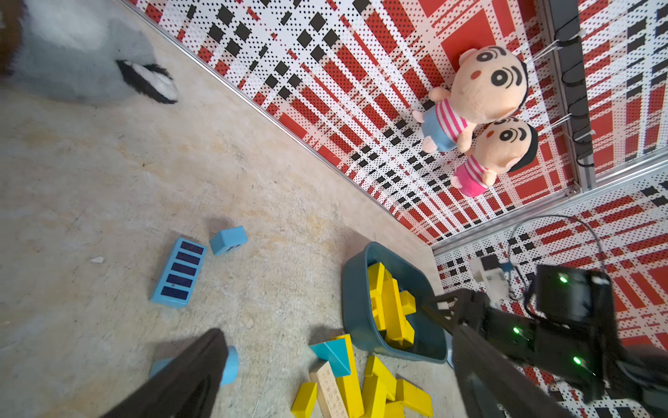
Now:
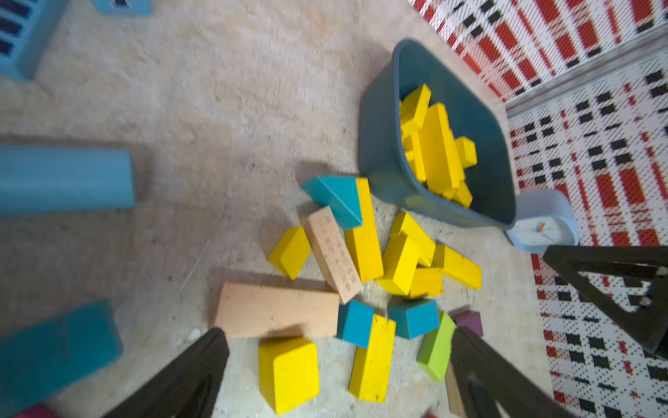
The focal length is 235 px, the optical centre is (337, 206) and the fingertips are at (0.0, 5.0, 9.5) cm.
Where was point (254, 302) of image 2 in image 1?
out of view
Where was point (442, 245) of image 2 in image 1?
[400, 379]
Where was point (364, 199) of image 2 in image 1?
[350, 353]
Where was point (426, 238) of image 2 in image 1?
[389, 375]
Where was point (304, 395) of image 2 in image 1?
out of view
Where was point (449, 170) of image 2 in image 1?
[400, 325]
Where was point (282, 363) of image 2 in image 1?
out of view
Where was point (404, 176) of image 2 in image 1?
[373, 334]
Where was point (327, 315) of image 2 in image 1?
out of view
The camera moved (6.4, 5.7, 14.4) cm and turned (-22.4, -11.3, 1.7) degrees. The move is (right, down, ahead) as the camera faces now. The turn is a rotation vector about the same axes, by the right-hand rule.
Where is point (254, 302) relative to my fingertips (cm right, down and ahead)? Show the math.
Match in image 1: out of view, so can't triangulate
Estimated depth ≈ 15.3 cm
Right of the camera ≈ -5.4 cm
Down from the camera ≈ 5.8 cm
From the fingertips = (right, down, depth) - fingertips = (-5.4, 5.8, 15.3) - (0.0, 5.0, 9.5) = (-5.4, 0.8, 5.8) cm
Between the fingers? no
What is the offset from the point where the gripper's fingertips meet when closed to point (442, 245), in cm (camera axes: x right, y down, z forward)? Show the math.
Match in image 1: (400, 379)
Lens distortion: small, but non-square pixels can throw off triangulation
Estimated depth ≈ 29.9 cm
Right of the camera ≈ 13.3 cm
Down from the camera ≈ 4.7 cm
From the fingertips = (right, down, depth) - fingertips = (13.3, 4.7, 29.9) - (0.0, 5.0, 9.5) = (13.3, -0.3, 20.4) cm
Between the fingers? no
